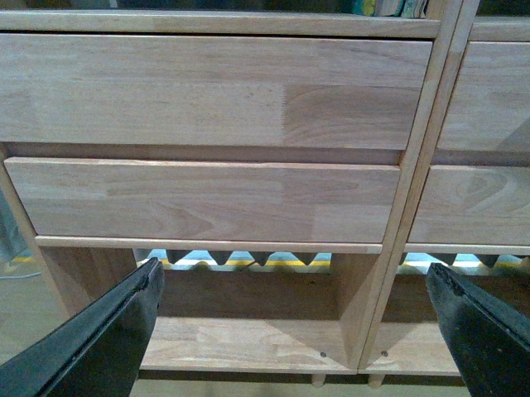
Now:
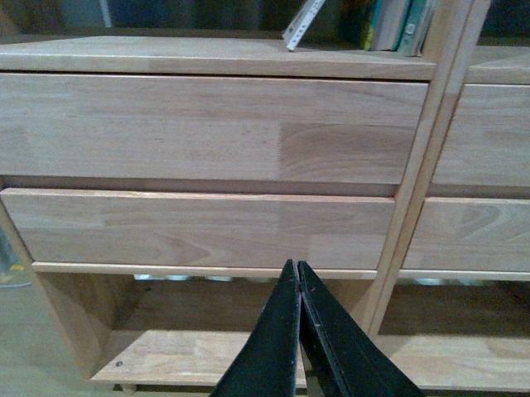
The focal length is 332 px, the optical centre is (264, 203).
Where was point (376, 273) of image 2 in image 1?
[381, 247]
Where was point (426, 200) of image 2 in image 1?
[431, 167]
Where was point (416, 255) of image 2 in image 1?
[422, 227]
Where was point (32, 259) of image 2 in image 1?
[35, 232]
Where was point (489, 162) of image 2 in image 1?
[495, 126]
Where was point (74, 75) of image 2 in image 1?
[79, 35]
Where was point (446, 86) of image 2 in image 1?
[451, 44]
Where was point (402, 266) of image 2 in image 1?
[407, 240]
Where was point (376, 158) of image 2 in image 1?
[381, 122]
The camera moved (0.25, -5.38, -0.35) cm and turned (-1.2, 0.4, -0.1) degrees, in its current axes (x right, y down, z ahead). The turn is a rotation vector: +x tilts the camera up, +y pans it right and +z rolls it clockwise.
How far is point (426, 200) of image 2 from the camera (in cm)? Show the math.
Same point in image 1: (431, 167)
Lens distortion: small
Without the rotation = (431, 167) rotated by (1.2, -0.4, 0.1) degrees = (429, 160)
Parallax in y = 160 - 200 = -40 px
Pixels from centre = 160 - 203 = -43 px
Depth = (focal length * move down - pixels from centre * move ahead) / parallax = (332 * (-5.38) - (-43) * (-0.35)) / (-40) = (-1786.16 - 15.05) / (-40) = -1801.21 / (-40) = 45.0 cm
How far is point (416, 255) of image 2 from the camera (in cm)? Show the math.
Same point in image 1: (422, 227)
Lens distortion: small
Without the rotation = (422, 227) rotated by (1.2, -0.4, 0.1) degrees = (419, 220)
Parallax in y = 220 - 255 = -35 px
Pixels from centre = 220 - 203 = 17 px
Depth = (focal length * move down - pixels from centre * move ahead) / parallax = (332 * (-5.38) - 17 * (-0.35)) / (-35) = (-1786.16 - (-5.95)) / (-35) = -1780.21 / (-35) = 50.9 cm
